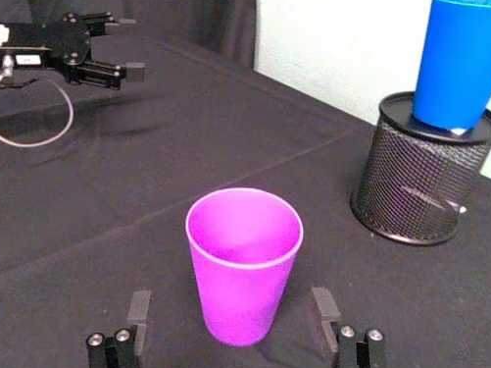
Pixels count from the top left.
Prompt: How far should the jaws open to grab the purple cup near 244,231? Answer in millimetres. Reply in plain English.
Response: Around 55 millimeters, I'd say.

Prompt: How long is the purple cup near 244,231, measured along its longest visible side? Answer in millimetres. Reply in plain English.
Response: Somewhere around 91 millimeters.

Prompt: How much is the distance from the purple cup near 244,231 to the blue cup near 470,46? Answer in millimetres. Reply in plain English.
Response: It's about 183 millimeters.

